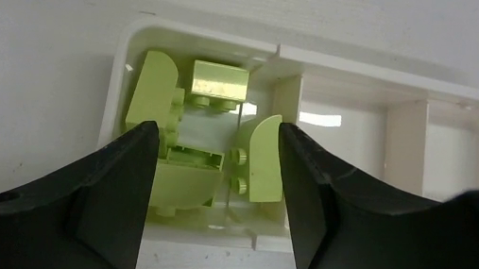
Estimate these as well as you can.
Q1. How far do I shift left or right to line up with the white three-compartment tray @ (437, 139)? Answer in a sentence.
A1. Centering the tool tip on the white three-compartment tray calls for a sideways translation of 15.5 centimetres right.

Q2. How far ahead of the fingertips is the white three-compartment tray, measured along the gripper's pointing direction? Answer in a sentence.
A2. Looking down the gripper's axis, the fingertips are behind the white three-compartment tray by 6.1 centimetres.

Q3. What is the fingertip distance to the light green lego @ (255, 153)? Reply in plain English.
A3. Distance from the fingertips to the light green lego @ (255, 153): 5.6 centimetres.

